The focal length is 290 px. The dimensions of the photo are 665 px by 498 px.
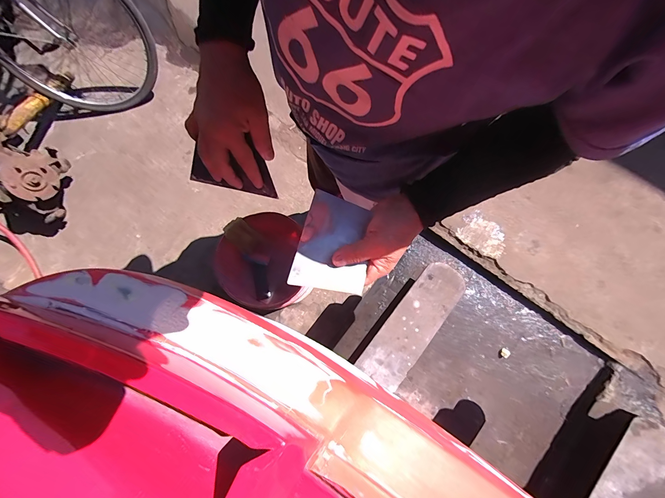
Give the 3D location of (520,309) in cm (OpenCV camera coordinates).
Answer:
(83.6, 26.8, 129.9)

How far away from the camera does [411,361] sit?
2.631 ft

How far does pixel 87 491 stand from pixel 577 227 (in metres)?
1.732

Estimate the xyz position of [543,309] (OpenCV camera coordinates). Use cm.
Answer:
(92.4, 26.4, 127.9)

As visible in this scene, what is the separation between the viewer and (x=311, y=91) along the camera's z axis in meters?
0.305

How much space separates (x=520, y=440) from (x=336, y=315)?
0.917 m

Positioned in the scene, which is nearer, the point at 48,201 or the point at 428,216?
the point at 428,216

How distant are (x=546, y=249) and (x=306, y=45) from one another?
144.0 cm

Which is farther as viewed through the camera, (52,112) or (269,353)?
(52,112)

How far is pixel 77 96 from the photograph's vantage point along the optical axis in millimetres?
1424

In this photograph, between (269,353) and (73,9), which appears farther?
(73,9)

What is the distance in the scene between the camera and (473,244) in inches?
51.17

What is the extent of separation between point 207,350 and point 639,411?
5.629ft

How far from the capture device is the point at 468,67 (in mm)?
198

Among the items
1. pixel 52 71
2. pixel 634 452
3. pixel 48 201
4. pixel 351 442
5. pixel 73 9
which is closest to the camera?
pixel 351 442

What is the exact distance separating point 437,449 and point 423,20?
367 millimetres

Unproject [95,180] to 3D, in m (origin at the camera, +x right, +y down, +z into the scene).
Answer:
(-1.103, -0.318, 1.361)

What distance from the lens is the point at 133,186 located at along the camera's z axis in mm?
1364

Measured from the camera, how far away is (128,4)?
4.160 feet

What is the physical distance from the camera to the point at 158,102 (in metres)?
1.478

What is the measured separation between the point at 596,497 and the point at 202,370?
106.2cm

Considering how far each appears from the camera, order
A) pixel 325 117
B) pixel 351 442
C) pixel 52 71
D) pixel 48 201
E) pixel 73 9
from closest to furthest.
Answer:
pixel 351 442, pixel 325 117, pixel 48 201, pixel 73 9, pixel 52 71

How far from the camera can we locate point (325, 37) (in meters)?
0.233
